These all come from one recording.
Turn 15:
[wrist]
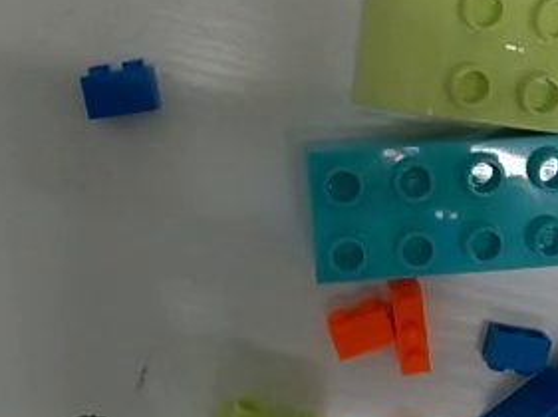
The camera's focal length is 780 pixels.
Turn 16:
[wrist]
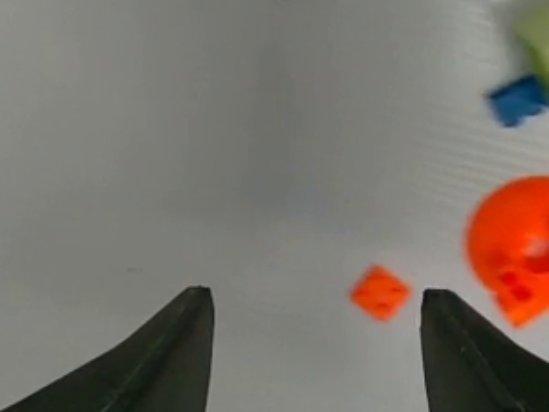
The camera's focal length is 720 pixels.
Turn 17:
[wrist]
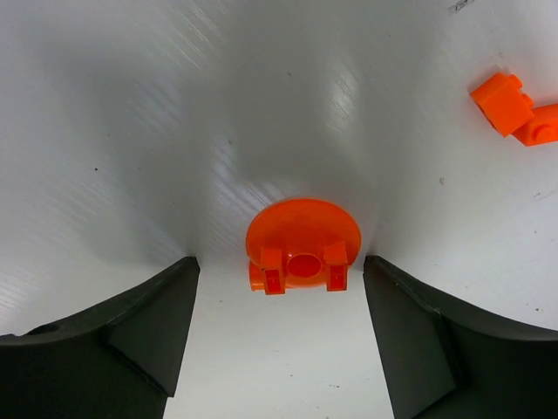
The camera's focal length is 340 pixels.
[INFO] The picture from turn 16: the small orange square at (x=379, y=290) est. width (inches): 0.7
